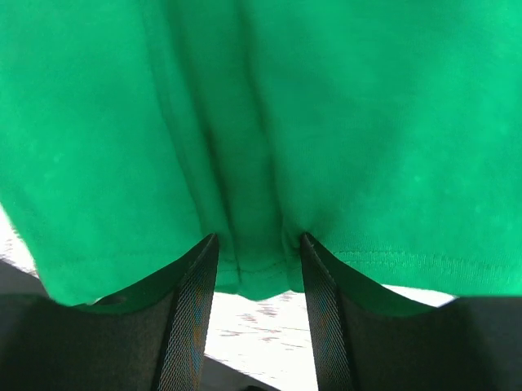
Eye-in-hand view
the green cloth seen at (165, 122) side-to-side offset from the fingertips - 3.8 cm left
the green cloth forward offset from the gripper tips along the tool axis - 2.7 cm
